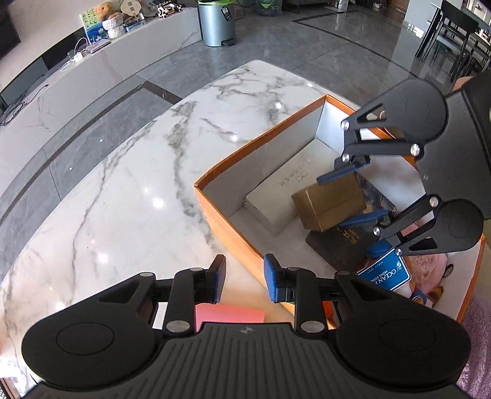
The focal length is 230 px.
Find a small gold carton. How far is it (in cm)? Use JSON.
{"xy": [330, 202], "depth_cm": 20.5}
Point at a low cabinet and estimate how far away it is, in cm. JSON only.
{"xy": [91, 82], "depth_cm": 104.0}
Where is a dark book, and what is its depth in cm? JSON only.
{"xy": [337, 245], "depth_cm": 25.2}
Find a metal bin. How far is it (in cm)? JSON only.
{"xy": [216, 24], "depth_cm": 120.2}
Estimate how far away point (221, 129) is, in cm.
39.2
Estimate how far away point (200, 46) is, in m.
1.387
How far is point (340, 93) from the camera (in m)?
1.071
